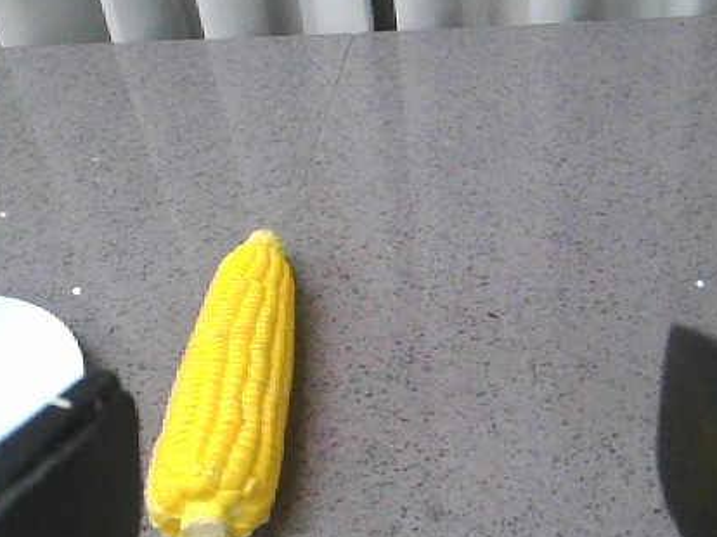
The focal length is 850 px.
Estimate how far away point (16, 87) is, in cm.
71.8
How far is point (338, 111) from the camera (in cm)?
62.9
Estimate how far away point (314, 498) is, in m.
0.353
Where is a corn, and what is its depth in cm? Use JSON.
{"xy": [222, 440], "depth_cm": 32.2}
